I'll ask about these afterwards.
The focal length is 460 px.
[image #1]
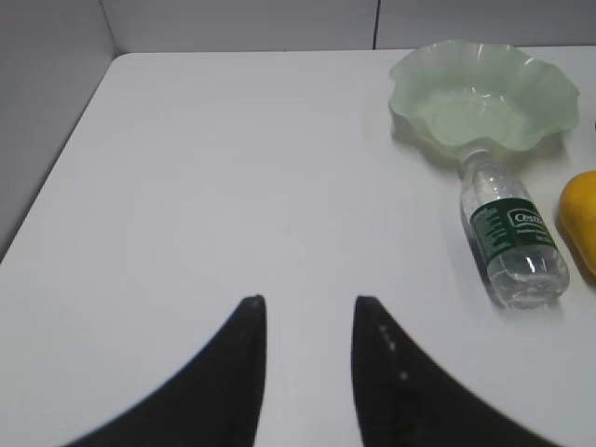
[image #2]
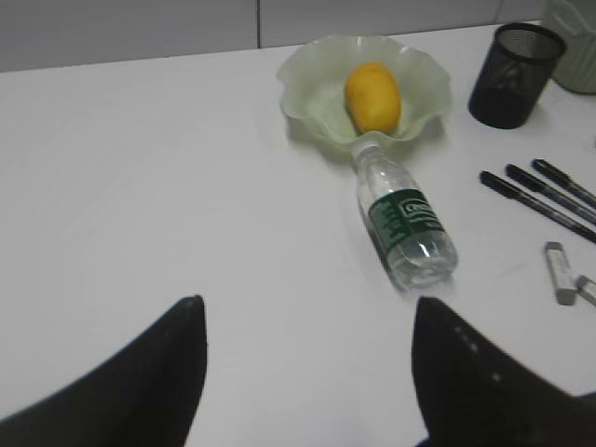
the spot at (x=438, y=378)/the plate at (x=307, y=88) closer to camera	the spot at (x=438, y=378)
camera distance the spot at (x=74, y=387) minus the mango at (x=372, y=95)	-18 inches
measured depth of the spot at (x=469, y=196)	20 inches
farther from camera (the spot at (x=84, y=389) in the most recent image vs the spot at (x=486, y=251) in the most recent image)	the spot at (x=486, y=251) in the most recent image
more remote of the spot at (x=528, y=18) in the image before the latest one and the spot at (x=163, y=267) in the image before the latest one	the spot at (x=528, y=18) in the image before the latest one
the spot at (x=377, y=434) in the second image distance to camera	13 inches
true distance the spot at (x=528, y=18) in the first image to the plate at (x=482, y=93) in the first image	7 inches
